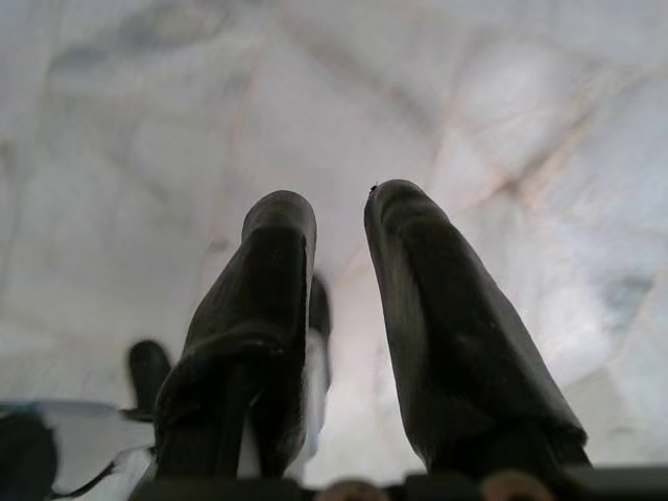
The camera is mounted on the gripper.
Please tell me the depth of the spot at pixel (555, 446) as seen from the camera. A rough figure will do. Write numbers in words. Seventy-five millimetres.
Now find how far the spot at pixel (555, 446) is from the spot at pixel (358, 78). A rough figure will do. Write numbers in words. Six hundred twenty-eight millimetres.
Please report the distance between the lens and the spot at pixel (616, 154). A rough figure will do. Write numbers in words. Six hundred twenty-two millimetres.
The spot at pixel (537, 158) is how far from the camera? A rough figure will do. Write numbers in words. Six hundred twenty-five millimetres.
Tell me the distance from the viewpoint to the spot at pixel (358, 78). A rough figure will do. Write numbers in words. Six hundred thirty-three millimetres.
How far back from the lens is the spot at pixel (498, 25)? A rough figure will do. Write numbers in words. Six hundred twenty-five millimetres.
